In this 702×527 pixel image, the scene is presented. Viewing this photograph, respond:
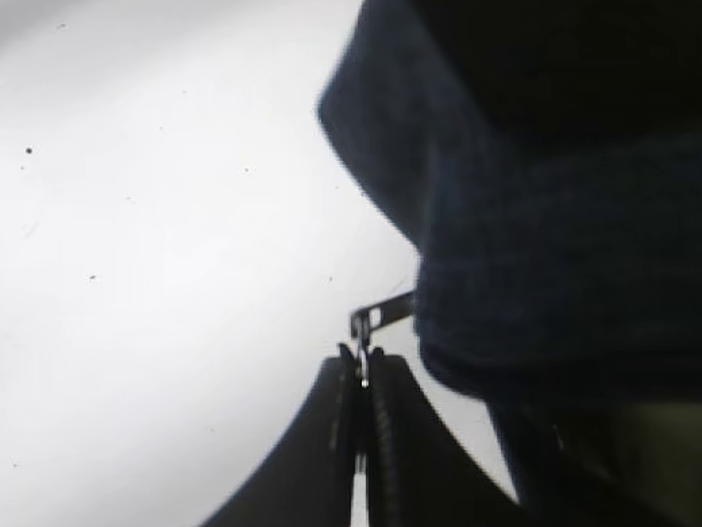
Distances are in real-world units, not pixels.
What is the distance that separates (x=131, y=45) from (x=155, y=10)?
0.99 inches

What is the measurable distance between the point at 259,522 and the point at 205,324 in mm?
204

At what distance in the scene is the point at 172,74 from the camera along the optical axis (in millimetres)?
338

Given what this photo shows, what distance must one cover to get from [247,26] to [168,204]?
0.105 m

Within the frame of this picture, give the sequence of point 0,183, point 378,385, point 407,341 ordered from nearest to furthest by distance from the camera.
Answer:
1. point 378,385
2. point 407,341
3. point 0,183

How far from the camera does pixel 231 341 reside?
26.2cm

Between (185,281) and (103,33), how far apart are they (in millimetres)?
172

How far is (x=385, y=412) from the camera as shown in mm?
95

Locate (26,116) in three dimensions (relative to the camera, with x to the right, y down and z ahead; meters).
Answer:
(-0.169, -0.076, 0.353)

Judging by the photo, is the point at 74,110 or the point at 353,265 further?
the point at 74,110

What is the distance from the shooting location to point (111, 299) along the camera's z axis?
286 millimetres

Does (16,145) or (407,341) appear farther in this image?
(16,145)

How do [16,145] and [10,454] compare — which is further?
[16,145]

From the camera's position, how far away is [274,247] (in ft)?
0.903

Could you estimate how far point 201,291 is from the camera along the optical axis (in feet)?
0.905

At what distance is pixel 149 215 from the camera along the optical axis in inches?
11.85

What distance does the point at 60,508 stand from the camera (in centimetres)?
25.1

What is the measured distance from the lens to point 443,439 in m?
0.088

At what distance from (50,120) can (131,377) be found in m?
0.158

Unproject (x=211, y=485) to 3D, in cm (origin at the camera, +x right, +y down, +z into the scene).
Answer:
(-5.0, 7.9, 23.9)

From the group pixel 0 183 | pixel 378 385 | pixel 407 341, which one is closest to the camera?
pixel 378 385

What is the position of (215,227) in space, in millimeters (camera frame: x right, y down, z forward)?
(-59, -15, 288)

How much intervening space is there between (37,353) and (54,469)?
0.170 feet
